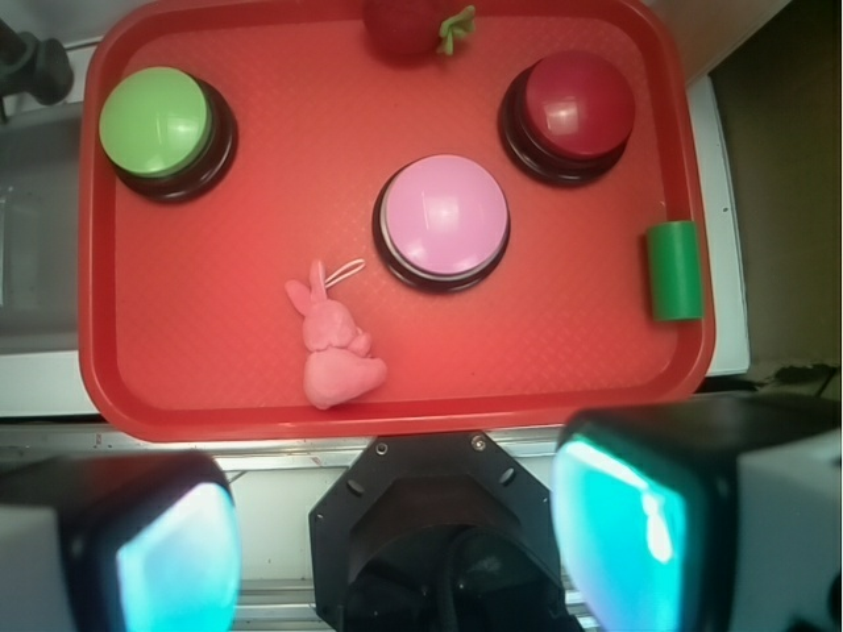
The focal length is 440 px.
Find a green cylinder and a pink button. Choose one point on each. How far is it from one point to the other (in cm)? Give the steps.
Green cylinder: pixel (675, 270), depth ~ 27.3 cm
Pink button: pixel (441, 219), depth ~ 25.9 cm
Difference across the image ~ 15.5 cm
Depth difference = 27.3 - 25.9 = 1.4 cm
Distance = sqrt(difference across the image**2 + depth difference**2) = sqrt(15.5**2 + 1.4**2) = 15.6 cm
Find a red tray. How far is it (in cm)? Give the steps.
Location: (120, 396)
Edges: (79, 221), (704, 221)
Span in the image = 704 - 79 = 625 px
Actual span ~ 42.2 cm
Depth = focal length * actual span / span in the image = 440 * 42.2 / 625 = 29.7 cm
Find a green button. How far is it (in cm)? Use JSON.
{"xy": [160, 128], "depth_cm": 26.6}
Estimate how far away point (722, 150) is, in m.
0.308
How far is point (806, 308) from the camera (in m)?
0.260
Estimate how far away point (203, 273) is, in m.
0.293
